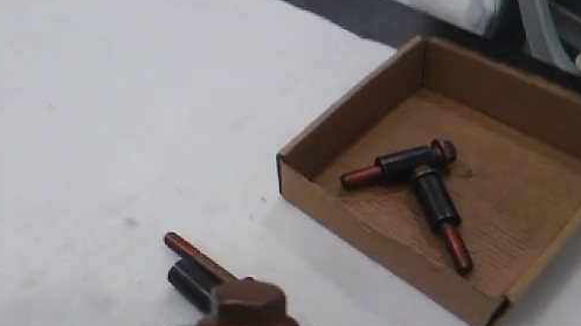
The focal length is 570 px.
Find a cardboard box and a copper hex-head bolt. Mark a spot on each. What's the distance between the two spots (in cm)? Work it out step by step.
Cardboard box: at (540, 146), depth: about 38.2 cm
Copper hex-head bolt: at (249, 319), depth: about 10.5 cm
Gap across the image: about 20.3 cm
Depth gap = 38.2 - 10.5 = 27.7 cm
Straight-line distance = sqrt(gap across the image^2 + depth gap^2) = sqrt(20.3^2 + 27.7^2) = 34.3 cm
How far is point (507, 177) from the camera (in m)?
0.367
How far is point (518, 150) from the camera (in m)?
0.380
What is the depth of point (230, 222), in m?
0.367
